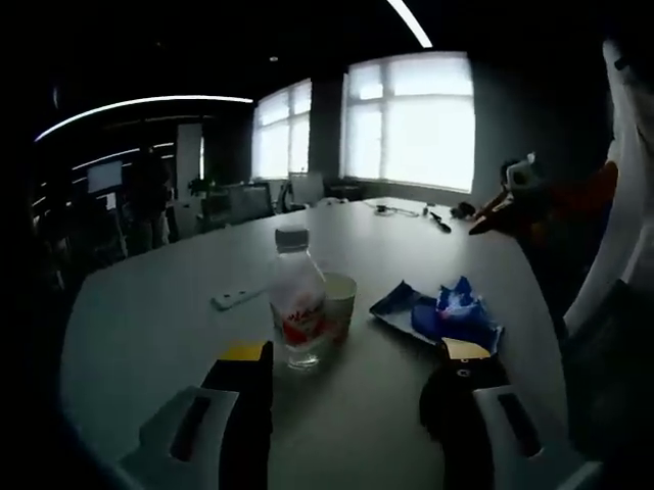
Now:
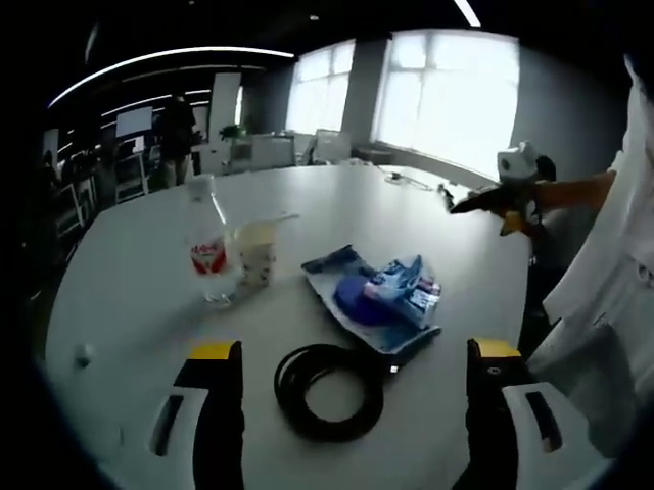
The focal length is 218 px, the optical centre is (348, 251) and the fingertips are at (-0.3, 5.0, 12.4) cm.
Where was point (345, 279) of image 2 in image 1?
[414, 312]
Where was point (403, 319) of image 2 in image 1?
[479, 328]
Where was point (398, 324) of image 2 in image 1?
[476, 333]
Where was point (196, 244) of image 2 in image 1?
[297, 310]
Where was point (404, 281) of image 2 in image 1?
[460, 300]
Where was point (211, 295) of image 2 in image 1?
[298, 361]
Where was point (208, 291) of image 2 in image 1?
[296, 357]
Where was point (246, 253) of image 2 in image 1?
[333, 309]
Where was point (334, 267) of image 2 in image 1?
[400, 304]
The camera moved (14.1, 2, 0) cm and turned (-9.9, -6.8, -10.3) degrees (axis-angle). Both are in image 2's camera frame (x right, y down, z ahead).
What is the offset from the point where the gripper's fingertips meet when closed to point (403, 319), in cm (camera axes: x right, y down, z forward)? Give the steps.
In image 1: (479, 328)
Lens distortion: too large to triangulate
Depth by eye ≈ 27.3 cm
Right of the camera ≈ 7.3 cm
Down from the camera ≈ 9.0 cm
From the fingertips = (right, down, depth) - fingertips = (7.3, 9.0, 27.3) - (-0.3, 5.0, 12.4) = (7.6, 4.0, 14.9) cm
Is that point where the fingertips would close? no
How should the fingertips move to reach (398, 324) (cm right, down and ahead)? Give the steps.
In image 1: (476, 333)
Lens distortion: too large to triangulate
Depth by eye ≈ 27.7 cm
Right of the camera ≈ 6.7 cm
Down from the camera ≈ 9.8 cm
From the fingertips = (right, down, depth) - fingertips = (6.7, 9.8, 27.7) - (-0.3, 5.0, 12.4) = (7.0, 4.8, 15.3) cm
Is that point where the fingertips would close? no
